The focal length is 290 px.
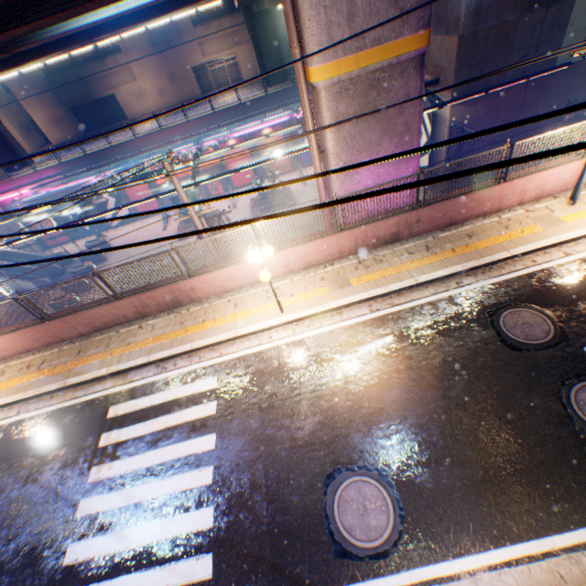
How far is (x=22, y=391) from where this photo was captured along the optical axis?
9234mm

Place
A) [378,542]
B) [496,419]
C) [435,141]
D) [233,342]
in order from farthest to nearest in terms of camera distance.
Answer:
[435,141]
[233,342]
[496,419]
[378,542]

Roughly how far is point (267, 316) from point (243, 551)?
17.7 ft

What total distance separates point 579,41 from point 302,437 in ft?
84.2

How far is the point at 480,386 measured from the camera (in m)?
6.29

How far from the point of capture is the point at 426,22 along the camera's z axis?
7359 mm

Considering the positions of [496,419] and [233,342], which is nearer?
[496,419]

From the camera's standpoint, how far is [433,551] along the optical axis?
4.73 m

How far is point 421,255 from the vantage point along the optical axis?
9.18 m

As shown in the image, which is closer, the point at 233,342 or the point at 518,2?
the point at 233,342

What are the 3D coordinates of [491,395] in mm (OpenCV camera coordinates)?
(4147, 2136, 6129)

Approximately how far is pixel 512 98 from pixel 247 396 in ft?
76.1

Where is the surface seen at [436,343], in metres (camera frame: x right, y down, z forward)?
(3.53, 1.25, 7.22)

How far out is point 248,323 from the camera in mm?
8914

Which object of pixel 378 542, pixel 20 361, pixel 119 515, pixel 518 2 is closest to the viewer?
pixel 378 542

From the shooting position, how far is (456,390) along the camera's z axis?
6355 mm

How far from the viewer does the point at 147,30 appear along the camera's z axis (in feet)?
120

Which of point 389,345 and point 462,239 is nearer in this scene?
point 389,345

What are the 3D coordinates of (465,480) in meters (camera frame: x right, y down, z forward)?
(3.10, 3.37, 5.27)

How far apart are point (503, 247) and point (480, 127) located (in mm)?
15114

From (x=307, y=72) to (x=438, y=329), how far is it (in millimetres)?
7731

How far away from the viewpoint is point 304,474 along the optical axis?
19.5ft

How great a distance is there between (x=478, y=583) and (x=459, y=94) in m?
21.9
